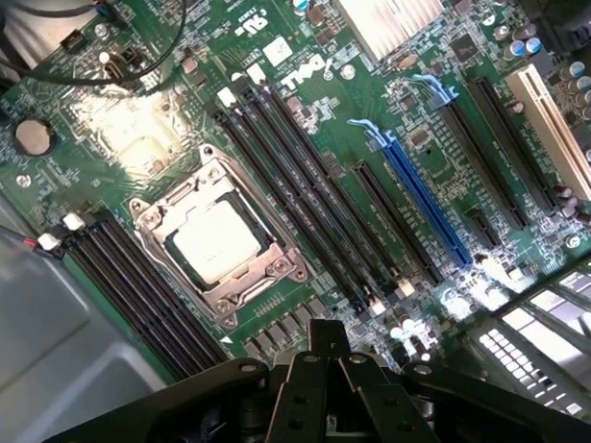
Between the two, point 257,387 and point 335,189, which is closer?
point 257,387

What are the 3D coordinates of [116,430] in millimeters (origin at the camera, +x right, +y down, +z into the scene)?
(-36, 43, 75)

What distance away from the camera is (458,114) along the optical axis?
21.2cm

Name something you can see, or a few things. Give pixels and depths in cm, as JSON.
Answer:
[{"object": "cpu", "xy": [216, 242], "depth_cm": 22.7}, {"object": "metal latch plate", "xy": [278, 268], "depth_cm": 23.0}]

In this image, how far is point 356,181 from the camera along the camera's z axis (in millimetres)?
228

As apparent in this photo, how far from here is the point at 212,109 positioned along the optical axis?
0.665ft

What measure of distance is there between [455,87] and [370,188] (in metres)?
0.08

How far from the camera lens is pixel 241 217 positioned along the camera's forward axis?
22.6cm

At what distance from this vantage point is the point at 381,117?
0.726ft

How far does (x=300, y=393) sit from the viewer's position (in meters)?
0.09

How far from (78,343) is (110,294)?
0.04m

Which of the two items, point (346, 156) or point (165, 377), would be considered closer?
point (346, 156)

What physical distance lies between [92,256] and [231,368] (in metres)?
0.17

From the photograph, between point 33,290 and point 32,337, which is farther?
point 33,290

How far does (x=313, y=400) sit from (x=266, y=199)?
0.508 ft

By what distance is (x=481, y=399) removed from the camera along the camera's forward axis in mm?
89

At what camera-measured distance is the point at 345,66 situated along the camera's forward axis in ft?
0.70

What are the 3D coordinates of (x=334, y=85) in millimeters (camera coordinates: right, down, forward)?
(23, -78, 218)
